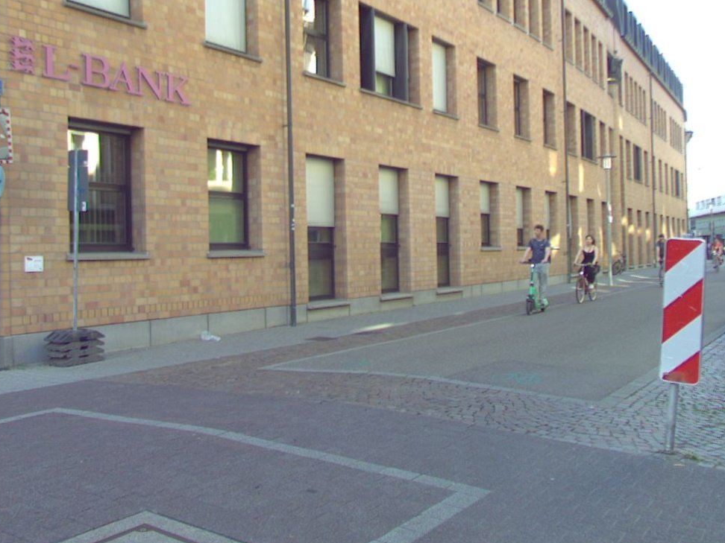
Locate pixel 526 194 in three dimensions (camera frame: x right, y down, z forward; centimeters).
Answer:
(579, -269, 2723)

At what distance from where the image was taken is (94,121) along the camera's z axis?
1105 centimetres

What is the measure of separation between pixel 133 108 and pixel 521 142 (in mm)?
17286

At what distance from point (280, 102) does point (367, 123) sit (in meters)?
3.29

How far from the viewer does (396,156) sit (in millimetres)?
18992

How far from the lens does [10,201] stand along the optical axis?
32.2 ft

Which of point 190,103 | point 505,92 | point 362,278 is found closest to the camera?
point 190,103

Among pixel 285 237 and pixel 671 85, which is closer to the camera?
pixel 285 237

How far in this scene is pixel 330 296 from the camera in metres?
17.2

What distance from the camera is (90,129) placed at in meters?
11.4

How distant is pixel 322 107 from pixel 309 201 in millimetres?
2036

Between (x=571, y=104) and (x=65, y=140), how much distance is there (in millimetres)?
25311

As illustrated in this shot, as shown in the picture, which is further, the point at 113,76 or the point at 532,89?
the point at 532,89

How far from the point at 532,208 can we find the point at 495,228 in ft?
10.4

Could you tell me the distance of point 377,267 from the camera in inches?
713

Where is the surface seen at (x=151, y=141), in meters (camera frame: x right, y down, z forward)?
(-3.51, -2.11, 12.02)

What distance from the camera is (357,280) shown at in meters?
17.3

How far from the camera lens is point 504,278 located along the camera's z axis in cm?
2482

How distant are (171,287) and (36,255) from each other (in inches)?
105

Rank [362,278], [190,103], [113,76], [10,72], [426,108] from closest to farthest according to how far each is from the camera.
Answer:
[10,72] → [113,76] → [190,103] → [362,278] → [426,108]

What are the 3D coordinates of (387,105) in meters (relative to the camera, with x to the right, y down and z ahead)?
(0.60, -4.05, 18.63)

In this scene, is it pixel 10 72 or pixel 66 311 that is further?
pixel 66 311

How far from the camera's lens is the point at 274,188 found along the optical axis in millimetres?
14800
